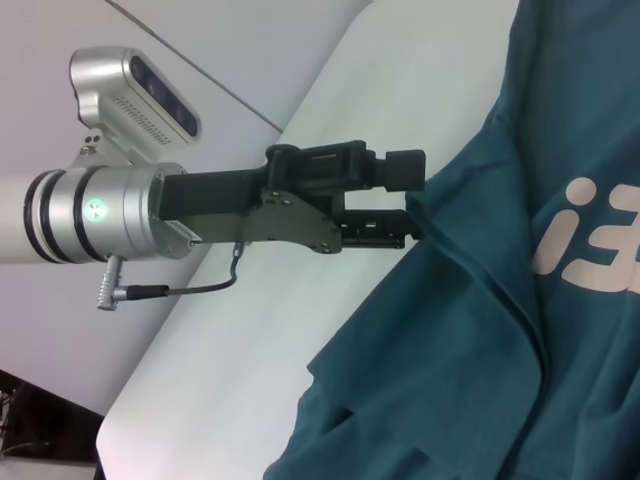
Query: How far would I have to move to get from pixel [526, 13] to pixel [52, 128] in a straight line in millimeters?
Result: About 520 millimeters.
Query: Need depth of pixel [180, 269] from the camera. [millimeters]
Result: About 841 millimeters.
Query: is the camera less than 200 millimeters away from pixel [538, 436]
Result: Nope.
